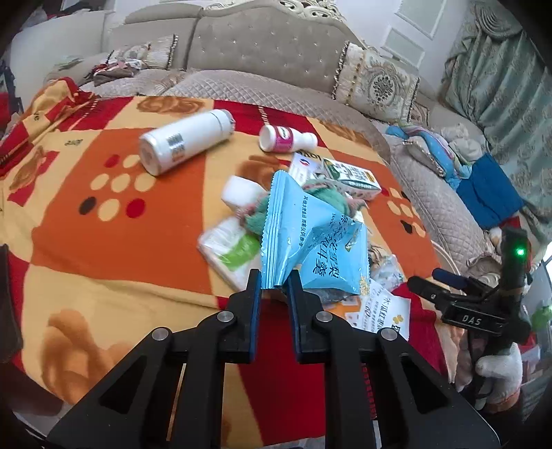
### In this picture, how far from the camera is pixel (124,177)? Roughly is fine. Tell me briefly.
11 in, roughly.

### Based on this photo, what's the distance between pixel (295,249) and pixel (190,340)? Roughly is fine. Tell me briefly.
That's roughly 3 in.

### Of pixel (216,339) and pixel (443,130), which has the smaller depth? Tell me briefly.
Pixel (216,339) is closer to the camera.

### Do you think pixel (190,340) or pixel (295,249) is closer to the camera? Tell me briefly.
That's pixel (190,340).

